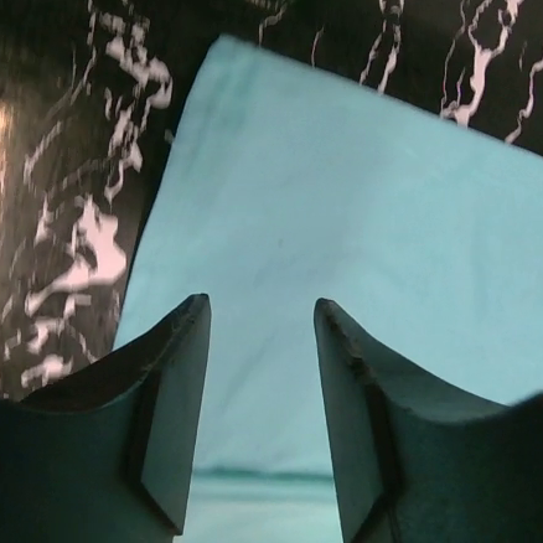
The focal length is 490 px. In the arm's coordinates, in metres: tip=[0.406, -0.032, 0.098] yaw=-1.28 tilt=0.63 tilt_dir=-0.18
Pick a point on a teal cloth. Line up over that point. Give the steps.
Teal cloth: pixel (510, 273)
Spot straight below the gripper: (205, 235)
Gap right in the picture ~ 0.188 m
Gap up in the picture ~ -0.038 m
Picture right, in the arm's axes = (cos(yaw), sin(yaw)) = (cos(-1.28), sin(-1.28)) = (0.287, -0.958)
Picture up, in the arm's axes = (-sin(yaw), cos(yaw)) = (0.958, 0.287)
Move = gap right * picture right + gap up * picture up = 0.188 * (0.287, -0.958) + (-0.038) * (0.958, 0.287) = (0.018, -0.191) m
New position = tip + move = (0.406, -0.032) + (0.018, -0.191) = (0.424, -0.223) m
Length of the move = sqrt(0.018**2 + (-0.191)**2) = 0.192 m
Lined up already (within 0.02 m)? 0.192 >= 0.02, so no
